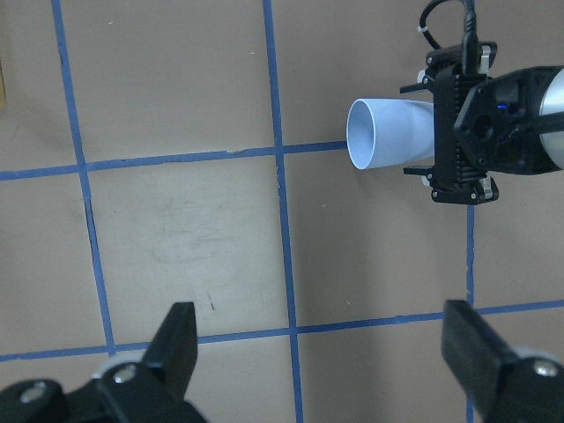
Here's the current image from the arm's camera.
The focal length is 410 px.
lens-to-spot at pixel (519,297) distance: 549 millimetres
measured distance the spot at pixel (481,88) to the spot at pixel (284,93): 244 millimetres
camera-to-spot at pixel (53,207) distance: 498 millimetres
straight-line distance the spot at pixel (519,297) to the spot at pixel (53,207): 607 millimetres
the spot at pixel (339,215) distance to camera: 517 millimetres
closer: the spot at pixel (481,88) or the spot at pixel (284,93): the spot at pixel (481,88)
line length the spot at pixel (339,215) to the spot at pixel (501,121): 254 millimetres
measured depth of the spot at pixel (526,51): 494 millimetres
